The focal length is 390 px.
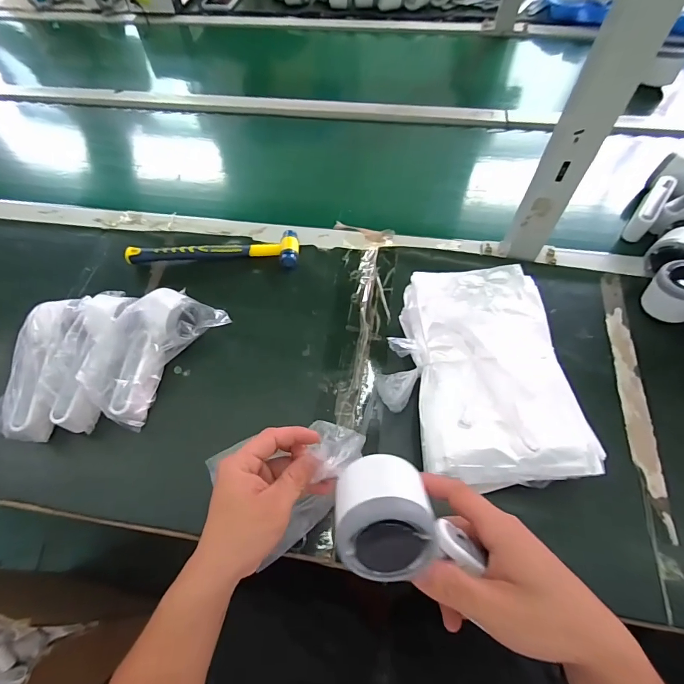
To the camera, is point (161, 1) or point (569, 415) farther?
point (161, 1)

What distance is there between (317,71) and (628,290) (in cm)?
222.5

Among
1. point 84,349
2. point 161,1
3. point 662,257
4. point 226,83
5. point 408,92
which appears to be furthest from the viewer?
point 408,92

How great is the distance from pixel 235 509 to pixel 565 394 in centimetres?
34.0

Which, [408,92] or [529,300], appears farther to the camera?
[408,92]

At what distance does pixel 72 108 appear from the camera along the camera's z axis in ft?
5.397

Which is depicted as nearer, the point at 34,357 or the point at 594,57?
the point at 594,57

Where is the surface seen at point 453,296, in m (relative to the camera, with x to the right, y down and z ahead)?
(0.126, -0.050, 0.458)

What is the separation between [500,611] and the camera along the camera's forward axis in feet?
0.756

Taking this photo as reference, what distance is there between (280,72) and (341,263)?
4.770 ft

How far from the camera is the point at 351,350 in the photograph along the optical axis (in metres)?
0.495

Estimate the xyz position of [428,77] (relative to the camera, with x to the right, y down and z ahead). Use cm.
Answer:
(42.4, -129.9, 203.8)

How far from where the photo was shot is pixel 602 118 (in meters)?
0.396

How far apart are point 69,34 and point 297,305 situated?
4.967 ft

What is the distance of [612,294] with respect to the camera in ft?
1.760

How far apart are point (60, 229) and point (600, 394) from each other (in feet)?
2.592

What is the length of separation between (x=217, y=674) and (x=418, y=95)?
246.7 cm

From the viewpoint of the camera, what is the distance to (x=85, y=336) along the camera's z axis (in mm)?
432

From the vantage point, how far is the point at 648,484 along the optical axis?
1.357 feet

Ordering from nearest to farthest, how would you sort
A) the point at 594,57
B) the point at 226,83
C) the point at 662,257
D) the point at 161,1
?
the point at 594,57, the point at 662,257, the point at 161,1, the point at 226,83

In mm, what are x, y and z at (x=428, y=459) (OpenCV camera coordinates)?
(84, 116, 386)

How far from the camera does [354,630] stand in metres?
0.484

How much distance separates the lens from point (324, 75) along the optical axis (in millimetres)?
2217
